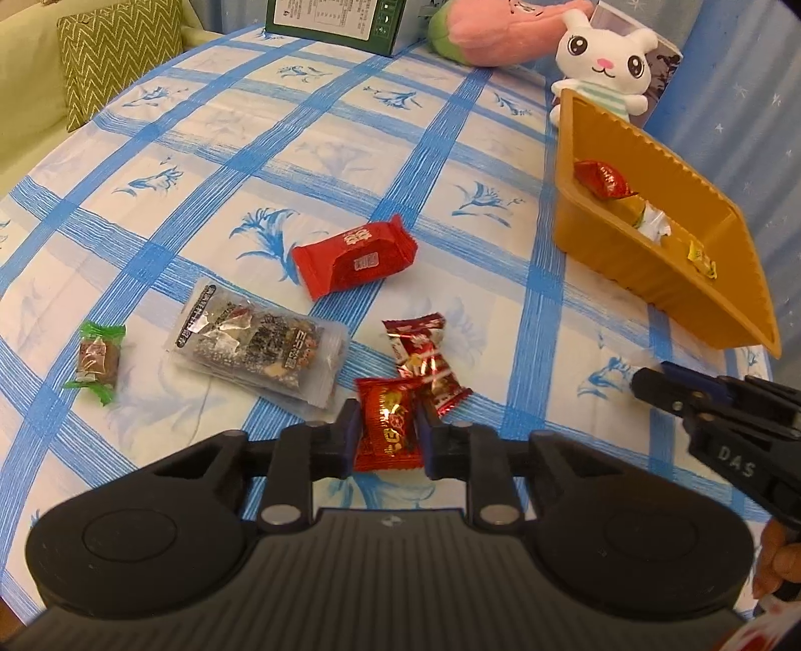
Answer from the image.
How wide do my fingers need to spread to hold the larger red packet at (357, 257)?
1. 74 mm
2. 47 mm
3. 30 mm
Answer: 3
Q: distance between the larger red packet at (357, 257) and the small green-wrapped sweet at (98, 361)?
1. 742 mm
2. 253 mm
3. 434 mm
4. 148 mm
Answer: 4
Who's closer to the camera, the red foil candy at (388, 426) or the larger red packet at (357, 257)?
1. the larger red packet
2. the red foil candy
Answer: 2
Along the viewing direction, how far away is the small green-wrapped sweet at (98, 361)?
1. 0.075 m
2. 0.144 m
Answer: 2
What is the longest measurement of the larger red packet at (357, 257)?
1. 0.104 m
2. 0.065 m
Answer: 2
